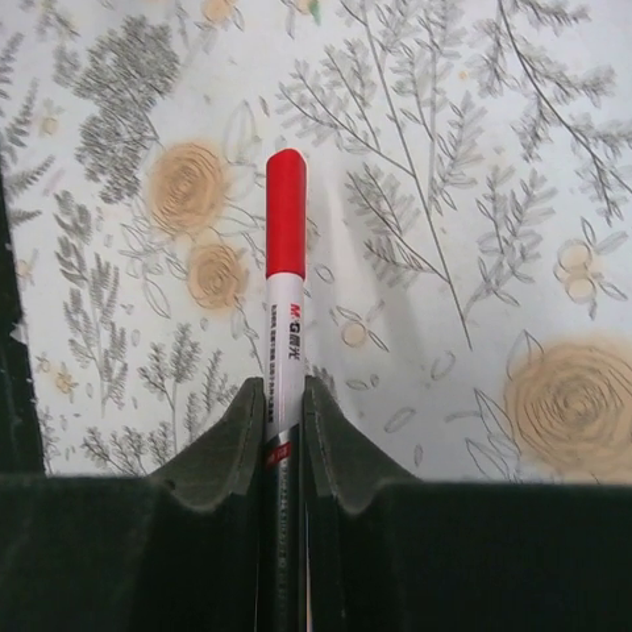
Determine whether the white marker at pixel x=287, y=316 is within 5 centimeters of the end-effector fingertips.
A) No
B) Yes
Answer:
B)
